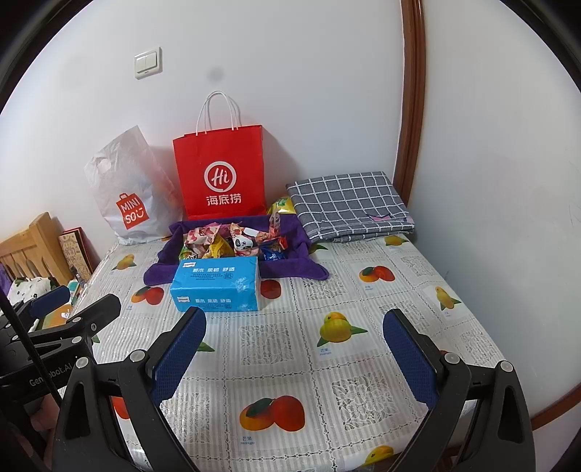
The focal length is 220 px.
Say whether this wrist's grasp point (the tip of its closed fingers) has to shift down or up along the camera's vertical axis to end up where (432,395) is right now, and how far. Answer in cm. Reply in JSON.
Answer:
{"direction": "down", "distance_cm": 1.6}

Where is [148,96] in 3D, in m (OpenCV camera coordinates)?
(-0.421, -0.433, 0.428)

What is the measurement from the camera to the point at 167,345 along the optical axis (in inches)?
2.90

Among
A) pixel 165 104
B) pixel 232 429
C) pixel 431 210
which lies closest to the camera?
pixel 232 429

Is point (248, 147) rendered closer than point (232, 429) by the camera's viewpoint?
No

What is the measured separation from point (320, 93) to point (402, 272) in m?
0.528

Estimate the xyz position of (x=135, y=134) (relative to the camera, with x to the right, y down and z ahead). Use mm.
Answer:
(-404, -287, 408)

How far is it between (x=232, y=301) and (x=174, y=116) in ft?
1.756

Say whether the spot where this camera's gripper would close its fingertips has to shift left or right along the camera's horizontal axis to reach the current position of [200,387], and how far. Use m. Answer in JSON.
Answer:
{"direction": "left", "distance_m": 0.133}

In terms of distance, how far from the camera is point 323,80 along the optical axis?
50.5 cm

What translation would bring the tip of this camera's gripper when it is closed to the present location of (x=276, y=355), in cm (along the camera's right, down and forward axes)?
(-2.9, 12.3, 17.3)

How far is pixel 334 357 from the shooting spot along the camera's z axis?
29.9 centimetres

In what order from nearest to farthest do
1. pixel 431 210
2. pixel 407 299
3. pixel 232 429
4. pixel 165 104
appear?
pixel 232 429 < pixel 407 299 < pixel 165 104 < pixel 431 210

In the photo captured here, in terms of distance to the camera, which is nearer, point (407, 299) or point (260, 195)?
point (407, 299)

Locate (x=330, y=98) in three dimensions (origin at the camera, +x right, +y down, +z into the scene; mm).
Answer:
(104, -431, 542)

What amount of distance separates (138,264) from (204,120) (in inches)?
16.78

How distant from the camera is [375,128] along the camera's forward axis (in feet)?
2.011

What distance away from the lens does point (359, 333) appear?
33.3 cm

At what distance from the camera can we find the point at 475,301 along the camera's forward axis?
443 millimetres

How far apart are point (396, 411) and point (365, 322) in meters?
0.165

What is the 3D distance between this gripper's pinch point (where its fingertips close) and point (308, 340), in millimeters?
227

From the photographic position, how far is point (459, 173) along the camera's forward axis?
0.464 m

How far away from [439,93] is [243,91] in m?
0.565

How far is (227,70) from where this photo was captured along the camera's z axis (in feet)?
1.462

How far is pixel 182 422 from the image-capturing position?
20.0cm

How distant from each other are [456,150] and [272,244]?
551 millimetres

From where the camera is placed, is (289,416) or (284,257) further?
(284,257)
